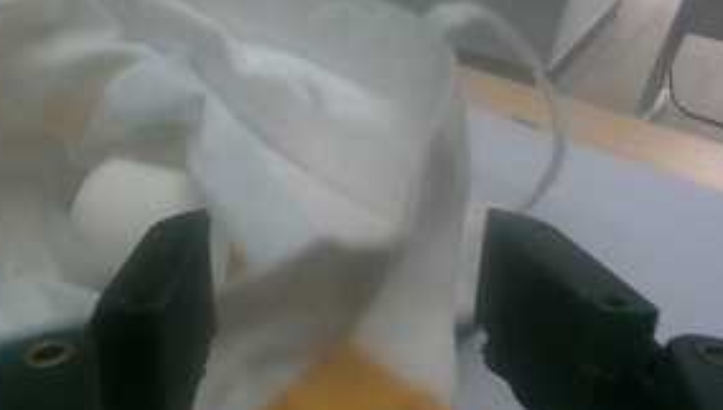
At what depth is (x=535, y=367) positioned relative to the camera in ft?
0.273

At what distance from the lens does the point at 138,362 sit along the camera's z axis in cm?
6.8

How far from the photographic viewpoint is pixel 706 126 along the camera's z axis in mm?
1661

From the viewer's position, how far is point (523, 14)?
69.42 inches

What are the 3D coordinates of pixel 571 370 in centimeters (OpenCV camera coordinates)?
(2.7, 2.2, 7.6)

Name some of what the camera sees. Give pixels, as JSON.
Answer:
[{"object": "cup", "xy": [131, 202]}, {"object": "bag", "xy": [332, 299]}]

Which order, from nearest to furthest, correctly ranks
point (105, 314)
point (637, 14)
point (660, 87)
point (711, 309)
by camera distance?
point (105, 314)
point (711, 309)
point (660, 87)
point (637, 14)

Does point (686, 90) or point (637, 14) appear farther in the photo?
point (637, 14)

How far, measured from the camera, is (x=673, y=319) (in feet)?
0.971

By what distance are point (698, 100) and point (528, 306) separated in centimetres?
196.7

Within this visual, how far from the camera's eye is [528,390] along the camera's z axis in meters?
0.085

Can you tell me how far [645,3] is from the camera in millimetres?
2447

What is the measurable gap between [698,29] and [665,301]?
5.020 ft

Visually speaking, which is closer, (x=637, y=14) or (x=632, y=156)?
(x=632, y=156)

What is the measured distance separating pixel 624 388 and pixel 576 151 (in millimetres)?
362

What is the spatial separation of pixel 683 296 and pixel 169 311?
0.307 metres

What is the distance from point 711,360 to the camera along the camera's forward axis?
0.068 m

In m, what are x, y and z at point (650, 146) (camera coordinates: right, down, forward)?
(0.221, -0.045, 0.456)
